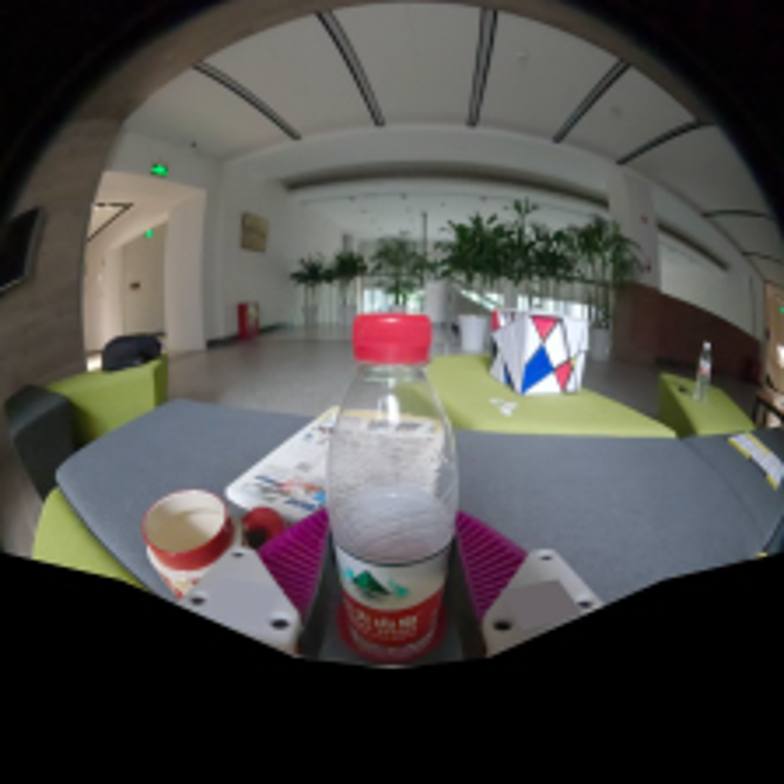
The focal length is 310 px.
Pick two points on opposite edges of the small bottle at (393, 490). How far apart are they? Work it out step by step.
Physical span ≈ 5.7 cm
Opposite edges: (327, 490), (456, 490)
Span in the image = 456 - 327 = 129 px
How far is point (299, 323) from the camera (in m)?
6.48
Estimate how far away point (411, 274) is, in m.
5.57
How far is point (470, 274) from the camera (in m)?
3.21
